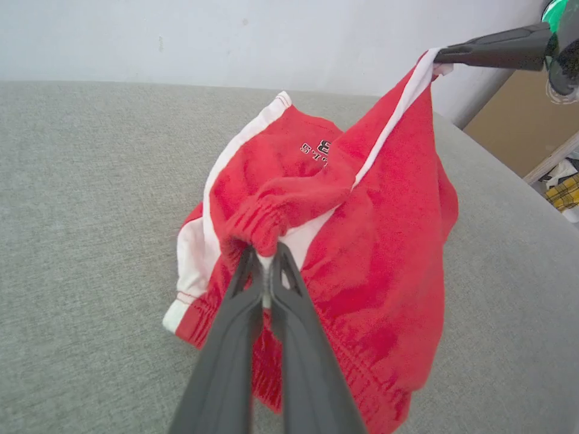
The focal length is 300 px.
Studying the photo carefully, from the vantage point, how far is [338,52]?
0.58 m

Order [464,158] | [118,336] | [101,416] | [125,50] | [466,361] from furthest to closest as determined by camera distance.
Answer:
[464,158] > [125,50] > [466,361] > [118,336] > [101,416]

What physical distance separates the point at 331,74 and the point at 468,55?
40.2 centimetres

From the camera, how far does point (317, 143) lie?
0.32 m

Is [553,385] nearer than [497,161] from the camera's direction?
Yes

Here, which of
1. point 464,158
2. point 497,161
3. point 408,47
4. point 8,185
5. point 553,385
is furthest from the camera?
point 408,47

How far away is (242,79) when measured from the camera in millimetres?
522

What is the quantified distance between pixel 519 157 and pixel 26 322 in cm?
116.7

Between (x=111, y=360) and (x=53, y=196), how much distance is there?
10.9cm

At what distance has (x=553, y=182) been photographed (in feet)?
3.99

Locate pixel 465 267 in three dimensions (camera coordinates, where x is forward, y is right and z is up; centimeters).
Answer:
(28.0, 16.5, -4.8)

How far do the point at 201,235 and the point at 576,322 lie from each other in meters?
0.39

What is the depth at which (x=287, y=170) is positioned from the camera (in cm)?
25.9

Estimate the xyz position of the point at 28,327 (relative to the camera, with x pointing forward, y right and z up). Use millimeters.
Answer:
(124, -119, -50)

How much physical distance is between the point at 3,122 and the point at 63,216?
0.366ft

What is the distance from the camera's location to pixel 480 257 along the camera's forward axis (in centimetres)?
30.3

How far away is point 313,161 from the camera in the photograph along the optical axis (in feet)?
0.94

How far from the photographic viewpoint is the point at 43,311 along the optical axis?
13.0 cm

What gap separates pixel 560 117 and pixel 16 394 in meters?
1.17

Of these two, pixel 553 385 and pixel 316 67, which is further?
pixel 316 67

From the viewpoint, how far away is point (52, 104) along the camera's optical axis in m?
0.24

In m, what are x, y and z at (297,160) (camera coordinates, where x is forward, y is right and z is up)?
(0.277, 0.007, 0.052)

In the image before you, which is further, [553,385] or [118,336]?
[553,385]
